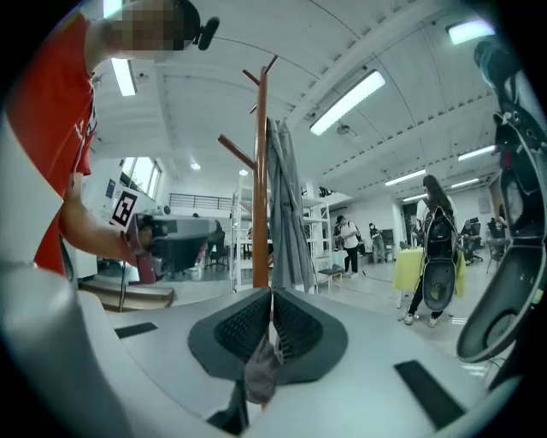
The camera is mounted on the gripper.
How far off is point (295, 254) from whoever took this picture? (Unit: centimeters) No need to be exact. 25
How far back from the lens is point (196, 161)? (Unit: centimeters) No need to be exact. 276
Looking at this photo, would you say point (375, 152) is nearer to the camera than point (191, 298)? no
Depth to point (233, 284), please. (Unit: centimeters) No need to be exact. 217
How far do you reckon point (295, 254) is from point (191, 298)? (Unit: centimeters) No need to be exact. 231
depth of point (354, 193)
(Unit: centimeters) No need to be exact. 457
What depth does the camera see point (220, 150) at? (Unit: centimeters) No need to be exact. 252
